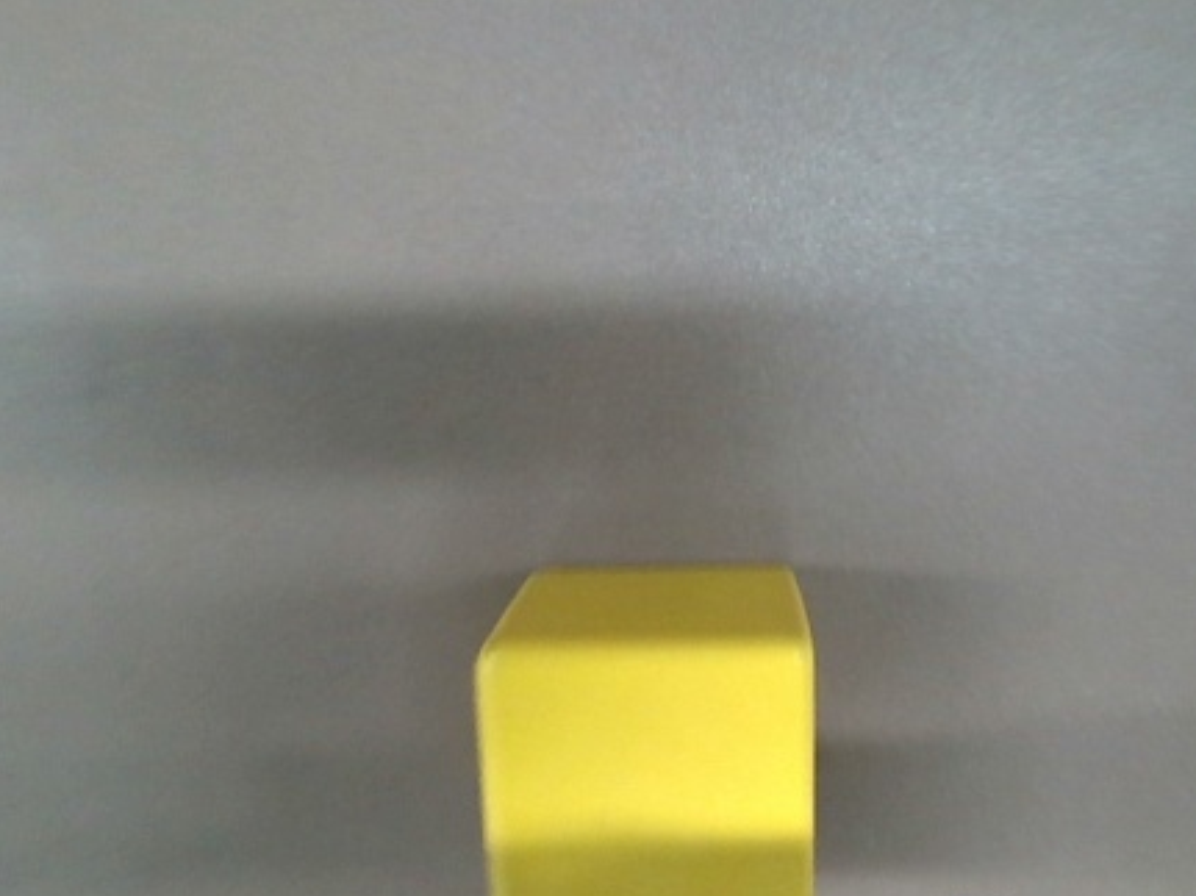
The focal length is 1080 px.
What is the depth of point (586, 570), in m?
0.20
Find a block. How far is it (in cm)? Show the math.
Pixel: (645, 753)
Edges: (478, 761), (814, 761)
Apparent size = 814 − 478 = 336 px
Actual size ≈ 4.7 cm
Depth = focal length × actual size / apparent size = 1080 × 4.7 / 336 = 15.1 cm
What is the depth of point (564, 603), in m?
0.17
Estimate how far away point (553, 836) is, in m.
0.15
